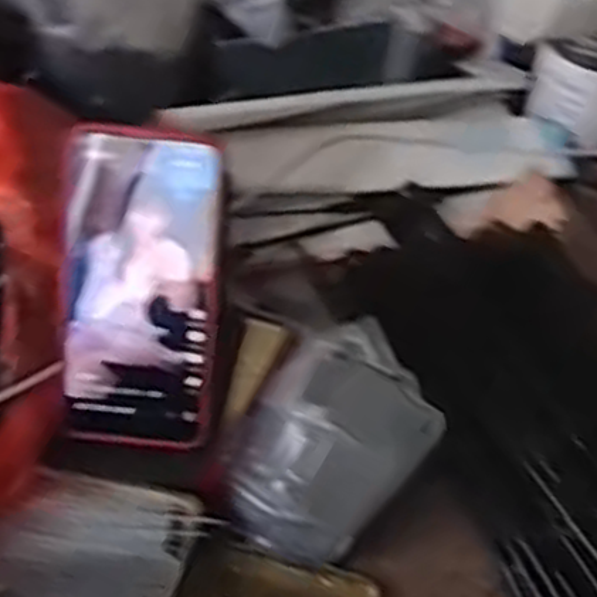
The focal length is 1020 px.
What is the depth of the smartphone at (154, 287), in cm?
52.2
